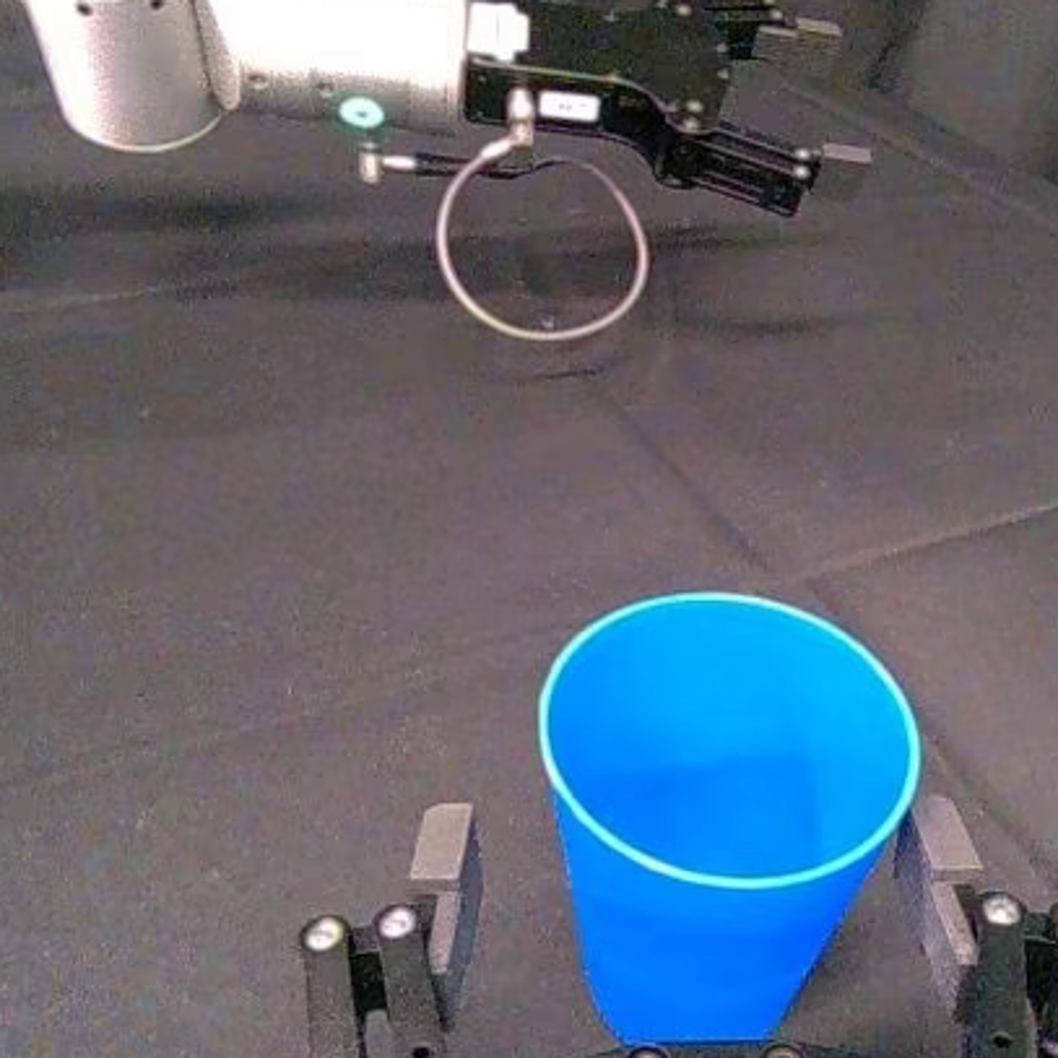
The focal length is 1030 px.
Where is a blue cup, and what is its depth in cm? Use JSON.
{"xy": [734, 812], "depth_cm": 22.2}
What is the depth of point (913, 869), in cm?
17.0
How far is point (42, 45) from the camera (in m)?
0.341
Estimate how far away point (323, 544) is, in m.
0.325
